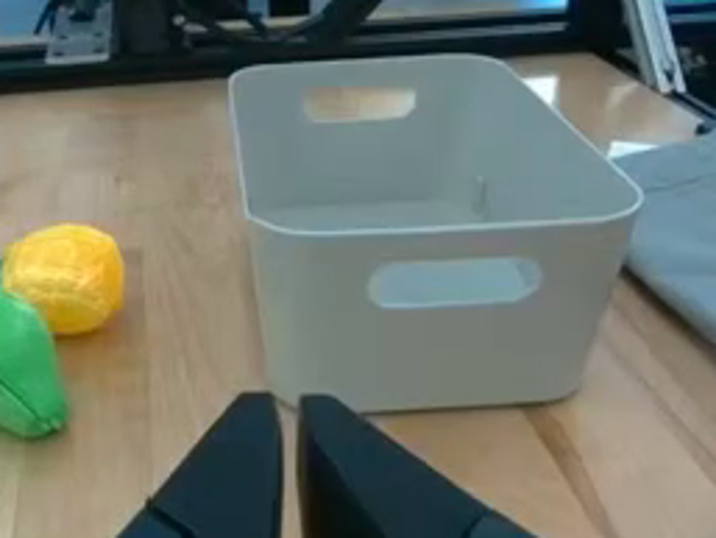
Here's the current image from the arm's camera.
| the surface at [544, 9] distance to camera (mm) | 793 |
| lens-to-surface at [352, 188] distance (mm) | 493 |
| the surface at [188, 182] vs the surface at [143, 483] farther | surface at [188, 182] |
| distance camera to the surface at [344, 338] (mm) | 323 |
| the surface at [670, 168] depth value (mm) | 511 |
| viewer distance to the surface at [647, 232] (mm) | 455 |
